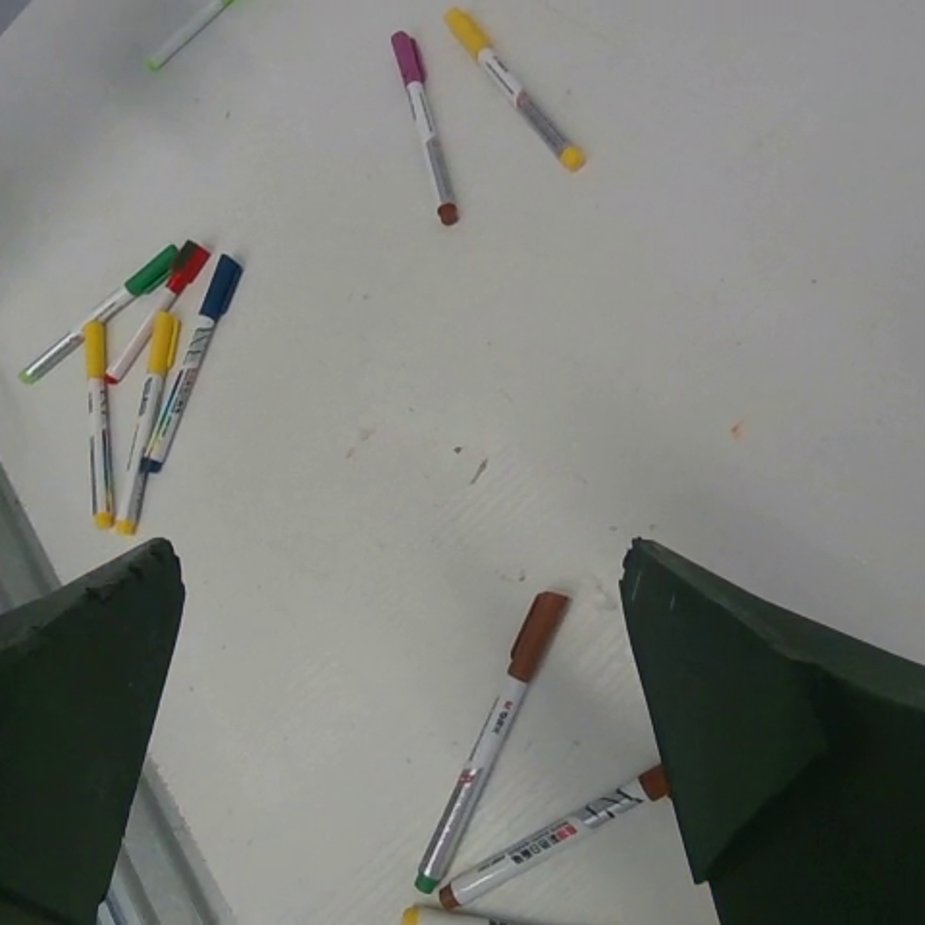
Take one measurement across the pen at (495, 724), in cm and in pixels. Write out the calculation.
Real span ≈ 13.9 cm
Opposite edges: (420, 888), (555, 594)
Span in the image = √((555 − 420)² + (888 − 594)²) = 324 px
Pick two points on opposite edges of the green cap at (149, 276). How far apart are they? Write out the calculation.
Real span ≈ 3.9 cm
Opposite edges: (131, 293), (176, 254)
Span in the image = √((176 − 131)² + (293 − 254)²) = 60 px
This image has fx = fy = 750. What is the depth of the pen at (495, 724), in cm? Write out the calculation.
Depth = focal length × real span ÷ span in the image = 750 × 13.9 ÷ 324 = 32.2 cm
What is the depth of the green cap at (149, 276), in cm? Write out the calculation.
Depth = focal length × real span ÷ span in the image = 750 × 3.9 ÷ 60 = 48.8 cm
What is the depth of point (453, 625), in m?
0.35
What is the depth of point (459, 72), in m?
0.44
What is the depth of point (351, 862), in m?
0.34
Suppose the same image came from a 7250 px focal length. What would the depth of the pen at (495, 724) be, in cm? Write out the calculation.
Depth = focal length × real span ÷ span in the image = 7250 × 13.9 ÷ 324 = 311.0 cm
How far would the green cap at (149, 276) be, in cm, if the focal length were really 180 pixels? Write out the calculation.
Depth = focal length × real span ÷ span in the image = 180 × 3.9 ÷ 60 = 11.7 cm
